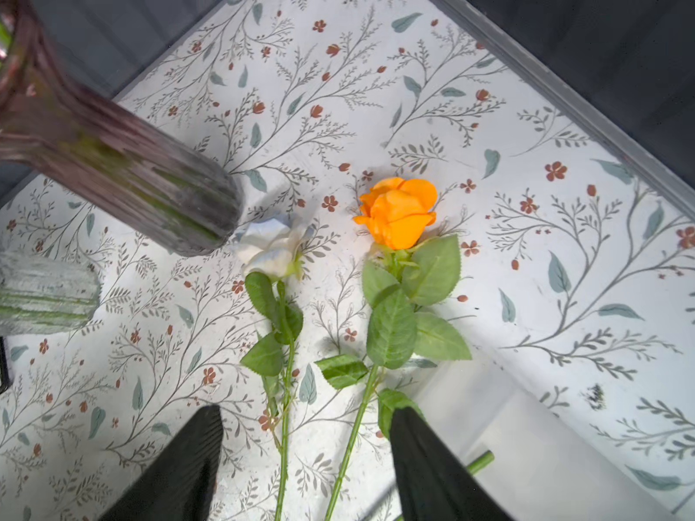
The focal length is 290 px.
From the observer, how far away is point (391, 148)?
315 mm

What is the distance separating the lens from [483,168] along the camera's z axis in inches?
11.70

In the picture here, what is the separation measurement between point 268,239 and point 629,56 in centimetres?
33.2

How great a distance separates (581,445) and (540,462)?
29 mm

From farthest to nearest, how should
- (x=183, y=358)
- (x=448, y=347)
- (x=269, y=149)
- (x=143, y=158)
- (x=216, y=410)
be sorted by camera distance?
1. (x=269, y=149)
2. (x=183, y=358)
3. (x=448, y=347)
4. (x=143, y=158)
5. (x=216, y=410)

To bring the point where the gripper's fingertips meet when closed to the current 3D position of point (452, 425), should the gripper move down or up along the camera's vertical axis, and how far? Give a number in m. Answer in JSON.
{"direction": "down", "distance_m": 0.068}

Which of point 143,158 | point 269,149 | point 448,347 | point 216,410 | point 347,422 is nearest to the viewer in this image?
point 216,410

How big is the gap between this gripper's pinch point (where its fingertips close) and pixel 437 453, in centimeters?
3.5

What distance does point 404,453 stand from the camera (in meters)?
0.087

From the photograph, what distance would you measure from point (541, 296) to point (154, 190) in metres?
0.331

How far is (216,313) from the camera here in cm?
30.7

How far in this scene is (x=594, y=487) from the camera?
22.2cm

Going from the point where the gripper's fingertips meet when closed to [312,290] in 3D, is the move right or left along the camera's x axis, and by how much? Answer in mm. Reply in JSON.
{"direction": "left", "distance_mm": 29}

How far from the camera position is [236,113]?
1.160ft

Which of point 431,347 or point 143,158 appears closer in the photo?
point 143,158

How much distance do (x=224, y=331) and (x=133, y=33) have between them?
1.342 ft

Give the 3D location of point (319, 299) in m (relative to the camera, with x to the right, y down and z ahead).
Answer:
(-0.031, 0.036, 0.296)

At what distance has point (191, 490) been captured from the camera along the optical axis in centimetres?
6.3

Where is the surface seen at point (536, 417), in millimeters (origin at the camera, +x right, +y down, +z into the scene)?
(134, 105, 233)

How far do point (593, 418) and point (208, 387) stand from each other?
1.092ft

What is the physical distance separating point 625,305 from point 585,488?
0.130 meters

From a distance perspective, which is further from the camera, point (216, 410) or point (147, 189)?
point (147, 189)

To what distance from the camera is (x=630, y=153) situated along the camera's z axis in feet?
0.943

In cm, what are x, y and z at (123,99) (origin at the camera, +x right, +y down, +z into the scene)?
(-33.8, -22.8, 39.4)

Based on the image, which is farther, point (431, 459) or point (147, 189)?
point (147, 189)

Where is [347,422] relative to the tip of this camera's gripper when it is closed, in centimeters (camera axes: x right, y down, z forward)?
(0.6, 8.9, 17.7)

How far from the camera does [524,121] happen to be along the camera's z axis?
11.83 inches
